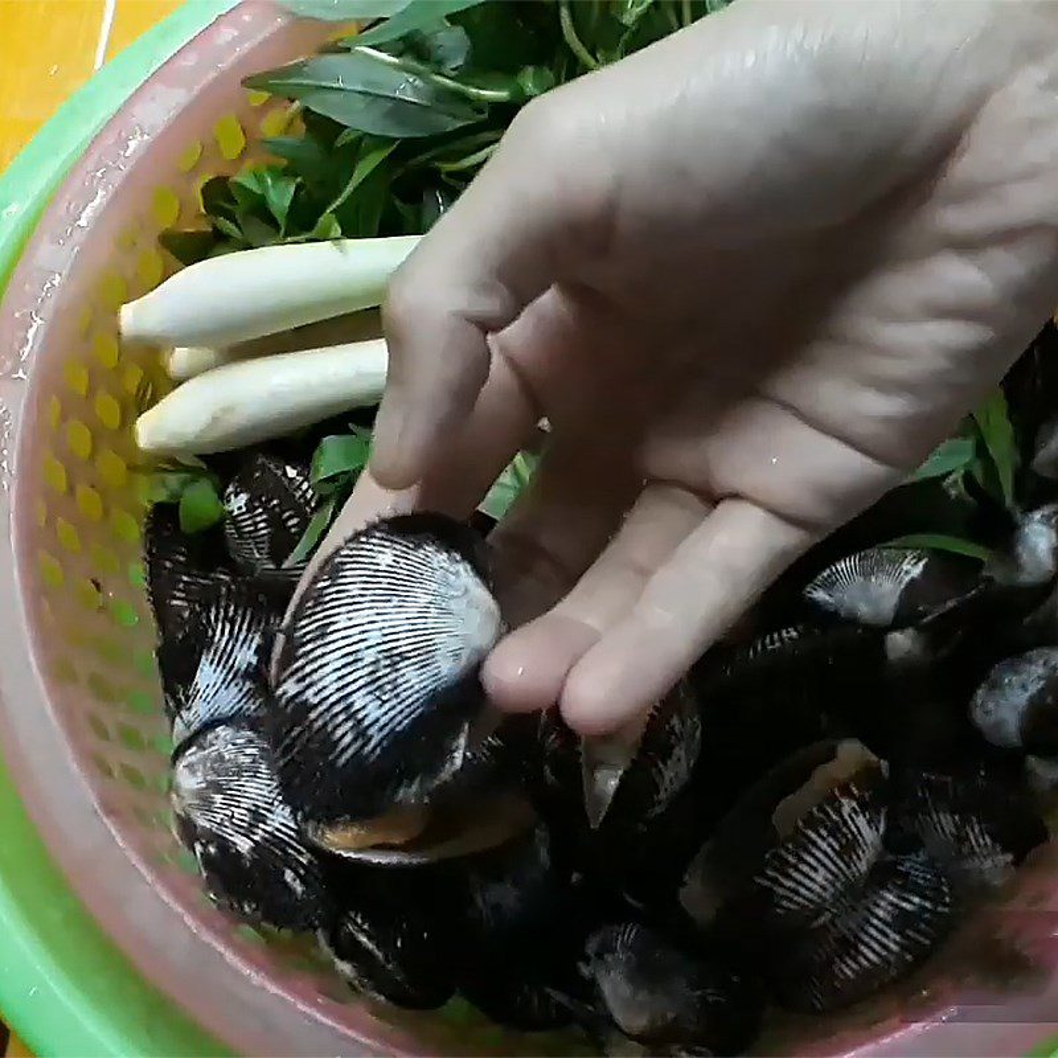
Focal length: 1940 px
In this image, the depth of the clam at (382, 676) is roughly 33.9 cm.
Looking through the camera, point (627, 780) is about 37.9 cm away.
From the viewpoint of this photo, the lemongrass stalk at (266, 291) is 41.3 cm away.
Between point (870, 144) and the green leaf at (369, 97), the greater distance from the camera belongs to the green leaf at (369, 97).
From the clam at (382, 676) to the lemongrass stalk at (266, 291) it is 11.0 cm.
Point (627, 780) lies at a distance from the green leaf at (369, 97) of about 16.1 cm.
